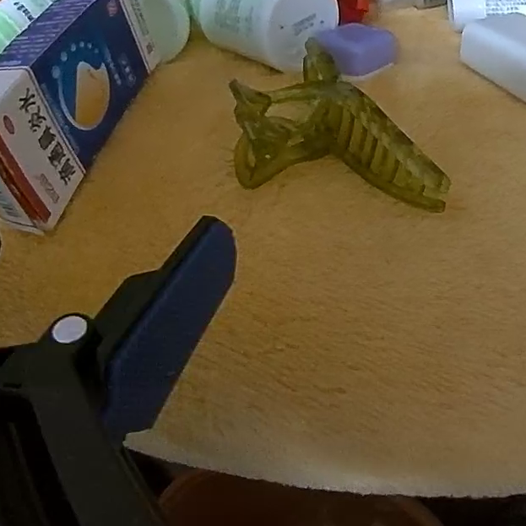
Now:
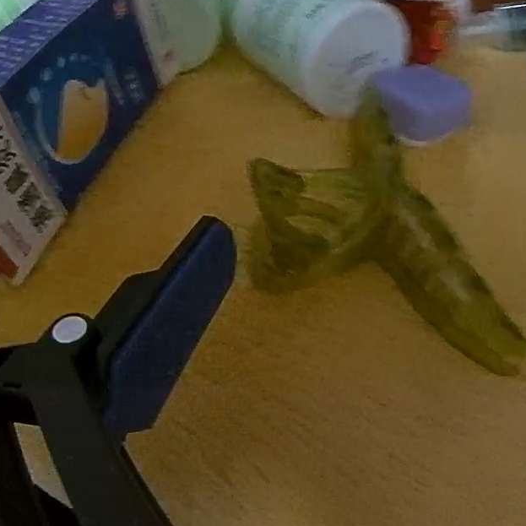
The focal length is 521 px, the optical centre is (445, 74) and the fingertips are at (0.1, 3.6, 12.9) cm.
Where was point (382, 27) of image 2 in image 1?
out of view
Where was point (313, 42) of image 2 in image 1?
[265, 10]
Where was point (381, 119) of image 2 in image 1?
[325, 63]
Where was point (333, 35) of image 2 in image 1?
[281, 2]
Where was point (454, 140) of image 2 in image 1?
[384, 73]
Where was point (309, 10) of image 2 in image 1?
out of view
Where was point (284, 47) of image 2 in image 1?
[242, 22]
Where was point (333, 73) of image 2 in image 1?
[283, 35]
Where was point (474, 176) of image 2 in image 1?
[403, 94]
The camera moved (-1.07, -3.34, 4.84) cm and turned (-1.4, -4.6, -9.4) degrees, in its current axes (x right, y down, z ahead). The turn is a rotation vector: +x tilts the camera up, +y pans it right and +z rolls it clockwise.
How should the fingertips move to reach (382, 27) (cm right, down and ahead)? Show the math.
Same point in image 1: out of view, so can't triangulate
Estimated depth: about 19.1 cm
Right of the camera = (x - centre x) * depth / focal length = (382 - 445) * 19.1 / 521 = -2.3 cm
Down from the camera = (y - centre y) * depth / focal length = (27 - 74) * 19.1 / 521 = -1.7 cm
From the fingertips = (right, down, depth) - fingertips = (-2.3, -1.7, 19.1) - (0.1, 3.6, 12.9) = (-2.4, -5.3, 6.2) cm
If I closed now, would that point be between the fingertips? no
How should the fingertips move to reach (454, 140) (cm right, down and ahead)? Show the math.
Same point in image 1: (384, 73)
Lens distortion: small
Corrected for the turn = (384, 73) rotated by (1.4, 4.6, 9.4) degrees = (428, 54)
Disparity in y = 54 - 140 = -86 px
Pixels from centre = 54 - 74 = -20 px
Depth = (focal length * move down - pixels from centre * move ahead) / disparity = (521 * (-3.34) - (-20) * 4.84) / (-86) = (-1740.14 - (-96.8)) / (-86) = -1643.34 / (-86) = 19.1 cm
Right of the camera = (x - centre x) * depth / focal length = (454 - 445) * 19.1 / 521 = 0.3 cm
Down from the camera = (y - centre y) * depth / focal length = (140 - 74) * 19.1 / 521 = 2.4 cm
From the fingertips = (right, down, depth) - fingertips = (0.3, 2.4, 19.1) - (0.1, 3.6, 12.9) = (0.2, -1.2, 6.2) cm
If I closed now, would that point be between the fingertips? no
